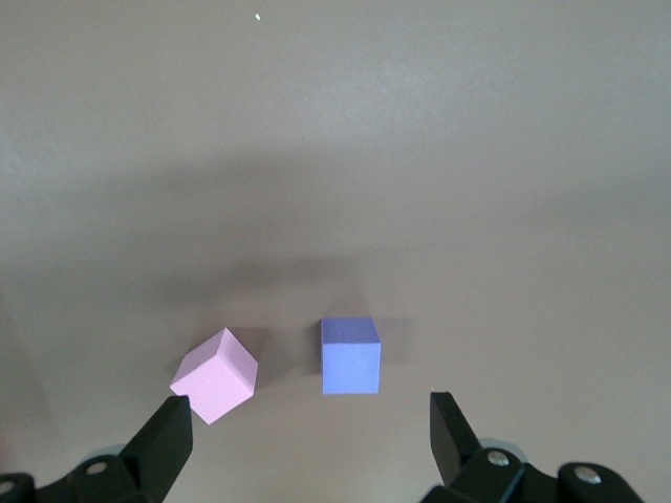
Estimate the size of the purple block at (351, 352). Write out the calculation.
Physical size ≈ 8.0 cm
Endpoints: (351, 319), (351, 393)
Apparent size = 393 - 319 = 74 px
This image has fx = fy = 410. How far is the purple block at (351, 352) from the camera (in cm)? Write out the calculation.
Depth = focal length * physical size / apparent size = 410 * 8.0 / 74 = 44.3 cm
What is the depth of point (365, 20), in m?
0.382
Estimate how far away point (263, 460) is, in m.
0.516
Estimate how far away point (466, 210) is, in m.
0.442
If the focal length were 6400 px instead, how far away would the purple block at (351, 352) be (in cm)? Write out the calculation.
Depth = focal length * physical size / apparent size = 6400 * 8.0 / 74 = 691.9 cm
